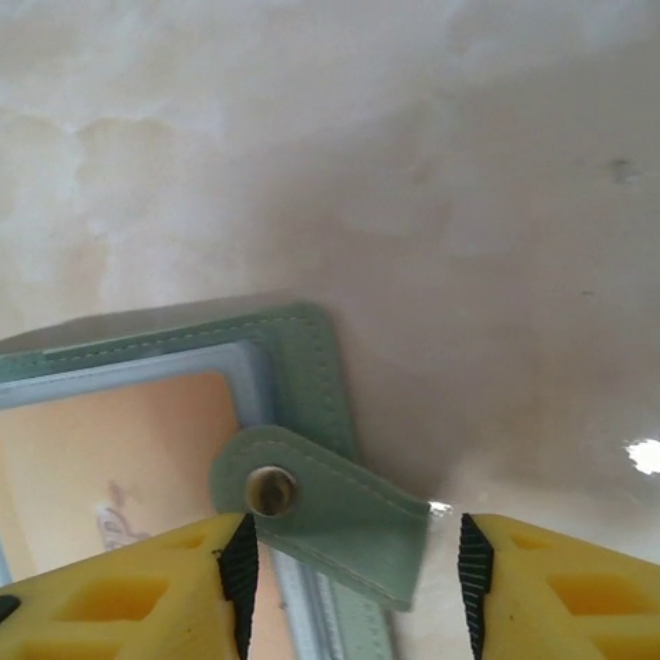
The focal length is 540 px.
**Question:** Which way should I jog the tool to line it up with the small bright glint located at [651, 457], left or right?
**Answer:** right

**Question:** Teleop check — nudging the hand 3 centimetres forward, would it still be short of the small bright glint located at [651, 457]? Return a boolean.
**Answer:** false

